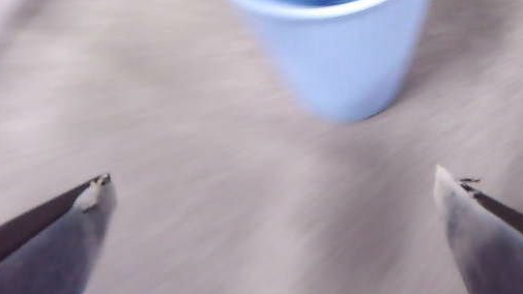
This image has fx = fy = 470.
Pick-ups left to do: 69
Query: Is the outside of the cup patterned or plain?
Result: Plain and smooth, no visible pattern
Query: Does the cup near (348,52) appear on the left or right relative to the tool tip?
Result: Right
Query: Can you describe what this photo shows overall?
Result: A light blue cup, partly cut off by the top of the photo, stands on a greyish-beige surface. Two gripper fingers with worn, pale tips reach in from the lower left and lower right. The picture is blurred, especially across the surface.
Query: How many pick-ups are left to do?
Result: There are 69 pick-ups left to do.
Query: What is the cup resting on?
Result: The cup is resting on a greyish-beige surface.
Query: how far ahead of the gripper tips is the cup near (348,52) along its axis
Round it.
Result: 2 inches
